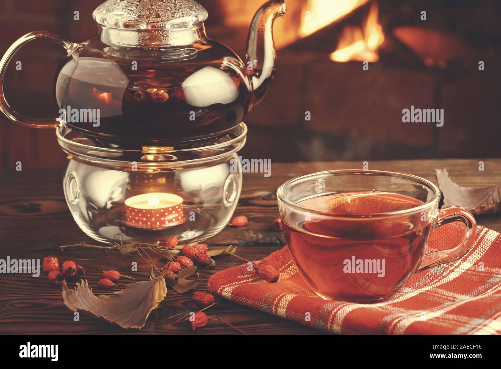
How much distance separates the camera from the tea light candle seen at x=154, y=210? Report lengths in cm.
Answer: Roughly 65.8 centimetres
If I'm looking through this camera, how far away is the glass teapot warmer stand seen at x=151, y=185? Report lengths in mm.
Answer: Roughly 662 millimetres
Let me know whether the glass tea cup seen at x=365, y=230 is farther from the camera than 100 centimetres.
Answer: No
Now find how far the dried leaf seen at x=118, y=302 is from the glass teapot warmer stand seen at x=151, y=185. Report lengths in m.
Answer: Roughly 0.128 metres
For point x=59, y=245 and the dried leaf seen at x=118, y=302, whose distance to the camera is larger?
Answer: Point x=59, y=245
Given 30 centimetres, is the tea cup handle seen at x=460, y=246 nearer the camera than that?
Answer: No
